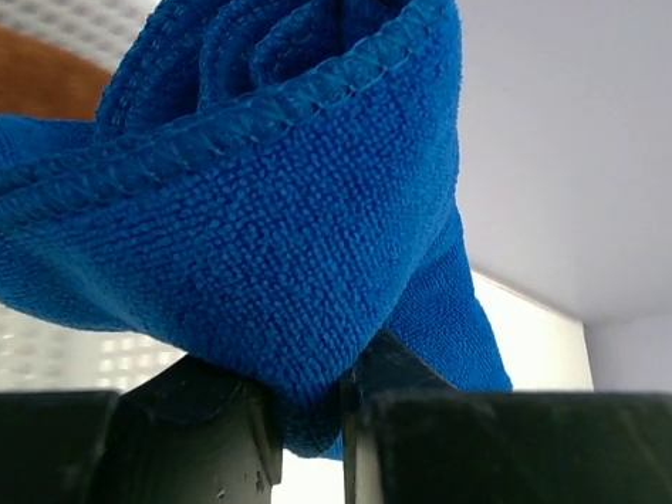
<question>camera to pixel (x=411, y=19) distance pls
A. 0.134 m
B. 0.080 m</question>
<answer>B. 0.080 m</answer>
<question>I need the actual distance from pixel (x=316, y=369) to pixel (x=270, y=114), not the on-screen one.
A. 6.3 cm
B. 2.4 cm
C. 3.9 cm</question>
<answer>C. 3.9 cm</answer>
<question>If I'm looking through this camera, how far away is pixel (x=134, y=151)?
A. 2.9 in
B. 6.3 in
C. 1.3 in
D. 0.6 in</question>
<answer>A. 2.9 in</answer>
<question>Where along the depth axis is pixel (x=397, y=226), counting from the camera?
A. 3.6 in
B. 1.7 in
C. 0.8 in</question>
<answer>A. 3.6 in</answer>
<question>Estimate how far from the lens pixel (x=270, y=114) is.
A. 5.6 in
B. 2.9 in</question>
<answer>B. 2.9 in</answer>
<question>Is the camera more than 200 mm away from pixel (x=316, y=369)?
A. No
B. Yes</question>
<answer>A. No</answer>
